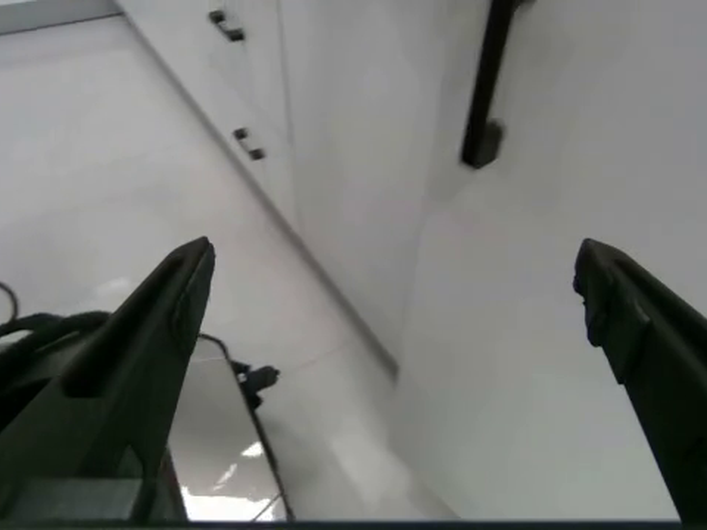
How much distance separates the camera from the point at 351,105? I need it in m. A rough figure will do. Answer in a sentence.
Measured from the camera, the point at 351,105 is 0.55 meters away.

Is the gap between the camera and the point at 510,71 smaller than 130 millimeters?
No.

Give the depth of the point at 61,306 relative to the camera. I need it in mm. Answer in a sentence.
The point at 61,306 is at a depth of 965 millimeters.

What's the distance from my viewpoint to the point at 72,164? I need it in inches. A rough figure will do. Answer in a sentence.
Seen from the camera, the point at 72,164 lies at a depth of 49 inches.

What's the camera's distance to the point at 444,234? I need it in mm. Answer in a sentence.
The point at 444,234 sits 462 millimeters from the camera.

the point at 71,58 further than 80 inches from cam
No.

